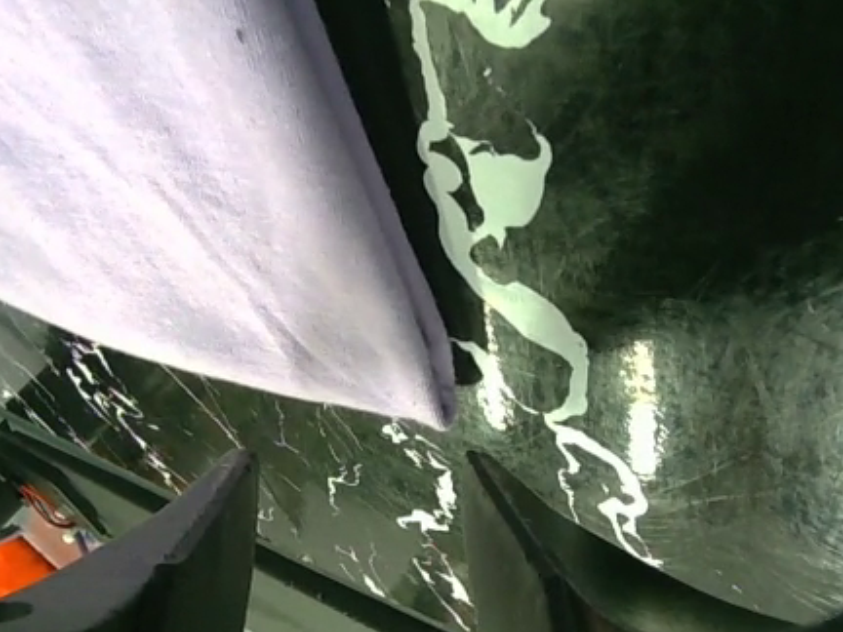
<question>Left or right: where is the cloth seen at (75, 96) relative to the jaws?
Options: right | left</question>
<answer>left</answer>
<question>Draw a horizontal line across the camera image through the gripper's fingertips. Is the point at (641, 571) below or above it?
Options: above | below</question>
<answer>below</answer>
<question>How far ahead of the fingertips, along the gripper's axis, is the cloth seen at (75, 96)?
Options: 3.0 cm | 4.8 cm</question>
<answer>4.8 cm</answer>
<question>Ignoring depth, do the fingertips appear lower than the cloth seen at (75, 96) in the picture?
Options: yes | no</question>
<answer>yes</answer>
